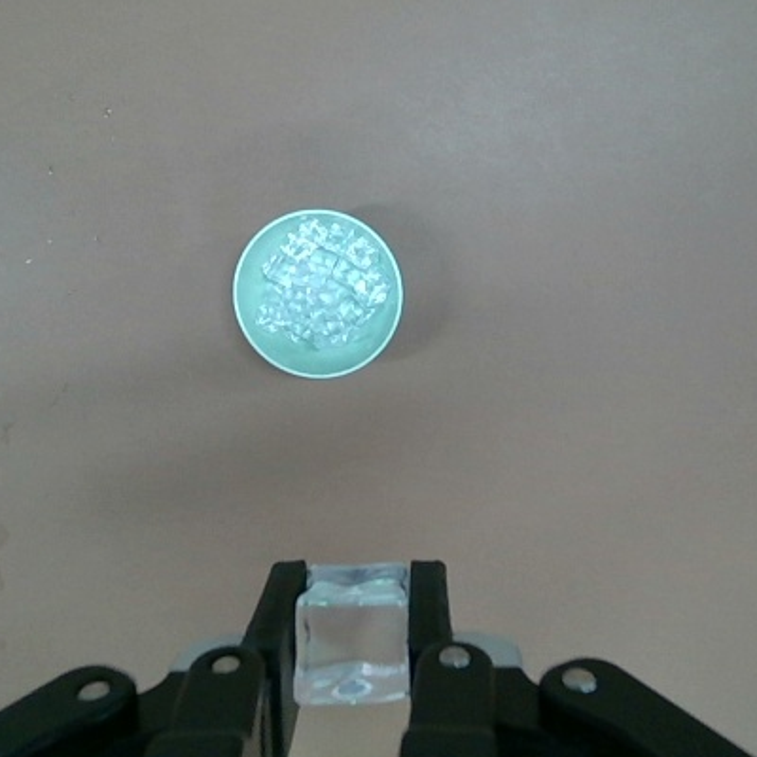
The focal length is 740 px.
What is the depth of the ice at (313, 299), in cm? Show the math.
Real span ≈ 10.5 cm
Endpoints: (288, 338), (358, 232)
Span in the image = √((358 - 288)² + (338 - 232)²) = 127 px
Depth = focal length · real span / span in the image = 740 · 10.5 / 127 = 61.2 cm
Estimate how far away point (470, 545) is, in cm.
66.7
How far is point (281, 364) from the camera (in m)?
0.590
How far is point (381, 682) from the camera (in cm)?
14.4
